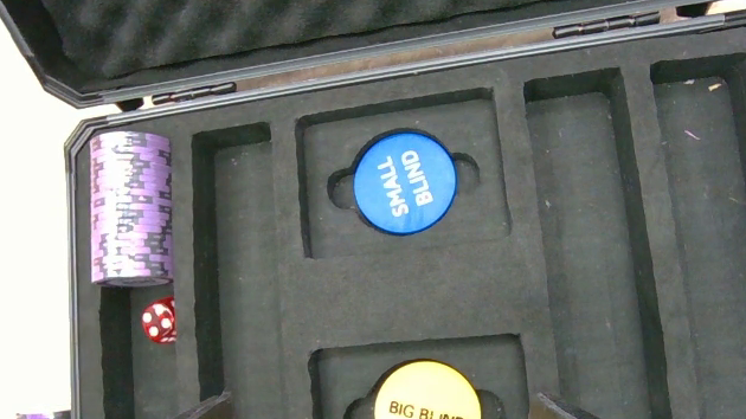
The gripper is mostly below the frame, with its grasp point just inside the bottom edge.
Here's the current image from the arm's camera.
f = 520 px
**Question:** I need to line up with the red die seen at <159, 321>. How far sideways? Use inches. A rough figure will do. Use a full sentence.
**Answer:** Compared with the fingertips, the red die seen at <159, 321> sits off to the side by 4 in to the left.

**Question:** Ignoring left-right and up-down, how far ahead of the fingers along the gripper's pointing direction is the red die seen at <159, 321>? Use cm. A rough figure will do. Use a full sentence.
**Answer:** Projected onto the approach axis, the distance from the fingertips to the red die seen at <159, 321> comes to 8 cm.

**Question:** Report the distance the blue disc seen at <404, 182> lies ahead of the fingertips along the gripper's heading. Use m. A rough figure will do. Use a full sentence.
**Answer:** The gripper's remaining advance to be level with the blue disc seen at <404, 182> is 0.13 m.

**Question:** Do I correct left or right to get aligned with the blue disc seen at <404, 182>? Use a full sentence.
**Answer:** The side of the gripper that the blue disc seen at <404, 182> is on is the right.

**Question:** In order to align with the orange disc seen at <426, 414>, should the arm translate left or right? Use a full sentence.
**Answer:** To center on the orange disc seen at <426, 414>, the arm must translate right.

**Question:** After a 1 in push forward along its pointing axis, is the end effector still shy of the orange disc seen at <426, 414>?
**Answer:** yep

